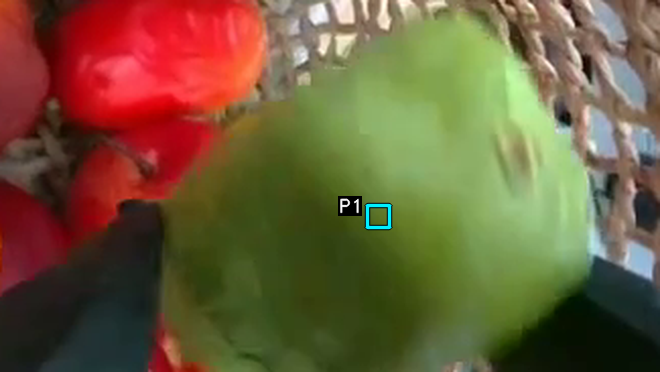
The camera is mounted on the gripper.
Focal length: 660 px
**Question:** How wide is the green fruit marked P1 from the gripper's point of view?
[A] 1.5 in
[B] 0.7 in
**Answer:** [A]

